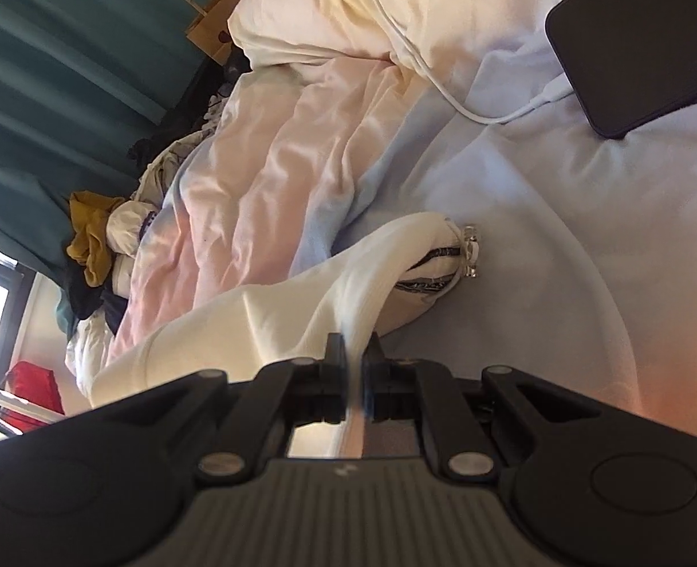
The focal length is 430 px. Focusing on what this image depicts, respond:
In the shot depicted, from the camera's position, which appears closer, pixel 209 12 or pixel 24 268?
pixel 209 12

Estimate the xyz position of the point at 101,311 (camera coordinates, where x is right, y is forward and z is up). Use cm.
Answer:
(-70.0, 106.8, -9.2)

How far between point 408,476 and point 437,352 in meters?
0.138

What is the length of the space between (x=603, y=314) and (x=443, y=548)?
0.413 ft

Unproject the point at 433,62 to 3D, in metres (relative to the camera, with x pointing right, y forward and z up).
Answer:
(0.058, 0.258, 0.149)

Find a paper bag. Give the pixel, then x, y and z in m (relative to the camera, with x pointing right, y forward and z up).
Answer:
(212, 19), at (-0.448, 1.142, 0.845)

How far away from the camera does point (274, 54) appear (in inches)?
18.64

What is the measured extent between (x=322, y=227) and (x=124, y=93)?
55.74 inches

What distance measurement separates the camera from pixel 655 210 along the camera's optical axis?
0.131 meters

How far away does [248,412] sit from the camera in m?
0.075

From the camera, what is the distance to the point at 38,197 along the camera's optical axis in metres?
1.135

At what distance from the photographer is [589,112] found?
0.543 ft

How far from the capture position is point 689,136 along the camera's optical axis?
12.3 centimetres

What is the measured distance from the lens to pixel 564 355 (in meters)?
0.145

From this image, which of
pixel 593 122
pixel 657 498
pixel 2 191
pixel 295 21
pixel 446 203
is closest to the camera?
pixel 657 498

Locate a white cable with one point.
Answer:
(502, 120)

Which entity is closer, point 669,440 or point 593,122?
point 669,440

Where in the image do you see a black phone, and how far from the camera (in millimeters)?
(678, 11), 108 millimeters

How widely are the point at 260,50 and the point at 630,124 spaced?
0.494m

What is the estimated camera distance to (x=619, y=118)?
0.153 meters
